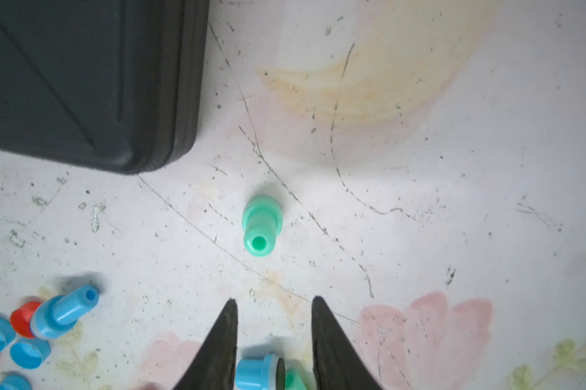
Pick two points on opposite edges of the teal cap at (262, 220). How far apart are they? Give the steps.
True size: about 3.8 cm
Edge pixels: (262, 195), (262, 256)
Apparent size = 256 - 195 = 61 px
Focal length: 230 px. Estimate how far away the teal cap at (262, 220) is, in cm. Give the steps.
Distance = focal length * true size / apparent size = 230 * 3.8 / 61 = 14.3 cm
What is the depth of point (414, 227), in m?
0.16
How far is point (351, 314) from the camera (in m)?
0.18
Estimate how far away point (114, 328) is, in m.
0.19
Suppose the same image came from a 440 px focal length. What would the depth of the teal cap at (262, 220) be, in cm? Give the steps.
Distance = focal length * true size / apparent size = 440 * 3.8 / 61 = 27.4 cm
